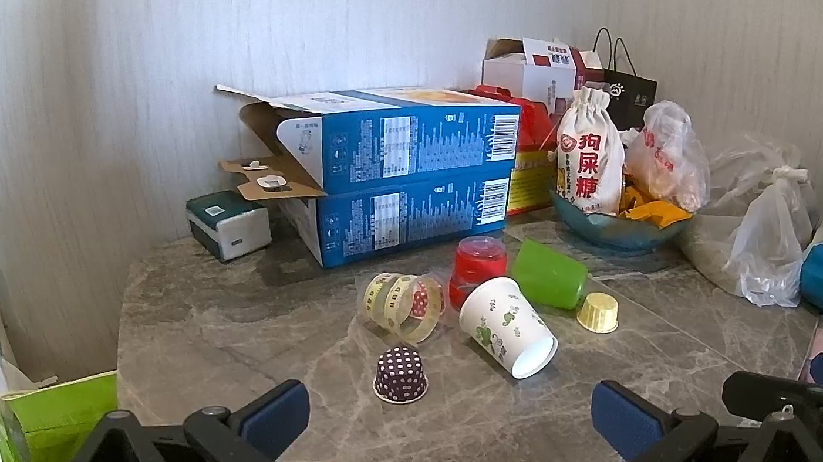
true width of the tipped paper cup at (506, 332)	57 mm.
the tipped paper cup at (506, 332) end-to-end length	97 mm.
